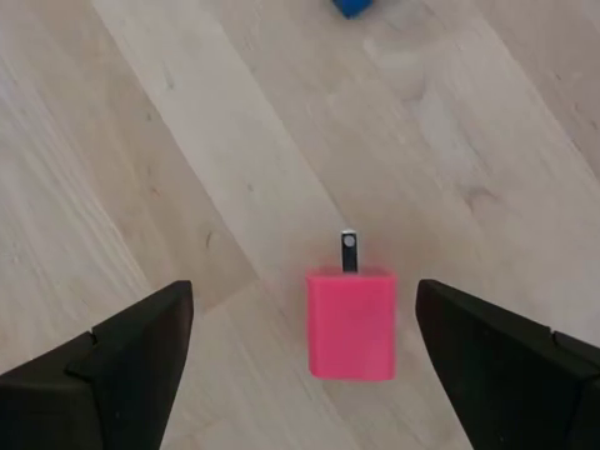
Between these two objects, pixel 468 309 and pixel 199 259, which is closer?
pixel 468 309

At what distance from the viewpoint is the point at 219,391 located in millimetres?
189

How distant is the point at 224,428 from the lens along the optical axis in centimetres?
18.9

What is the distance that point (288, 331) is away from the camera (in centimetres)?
18.6

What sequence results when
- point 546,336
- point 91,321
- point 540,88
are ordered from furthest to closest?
point 91,321 > point 540,88 > point 546,336

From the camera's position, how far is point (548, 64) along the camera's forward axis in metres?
0.175

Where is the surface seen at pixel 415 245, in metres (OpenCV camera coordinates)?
(0.050, 0.009, 0.181)

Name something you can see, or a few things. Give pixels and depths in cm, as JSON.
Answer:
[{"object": "red block", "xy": [351, 326], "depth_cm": 14.8}]

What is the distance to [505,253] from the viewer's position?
17.7 centimetres

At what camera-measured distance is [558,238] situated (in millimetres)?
175

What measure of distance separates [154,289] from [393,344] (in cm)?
11.4

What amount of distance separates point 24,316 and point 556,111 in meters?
0.269

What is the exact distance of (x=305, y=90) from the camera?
0.185m

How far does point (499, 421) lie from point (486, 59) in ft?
0.499

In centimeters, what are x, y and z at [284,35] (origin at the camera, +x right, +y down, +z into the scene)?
(-0.8, -8.7, 18.5)

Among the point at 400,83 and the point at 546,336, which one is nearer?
the point at 546,336

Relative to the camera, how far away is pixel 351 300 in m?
0.147

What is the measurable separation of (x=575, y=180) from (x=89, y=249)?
0.729ft
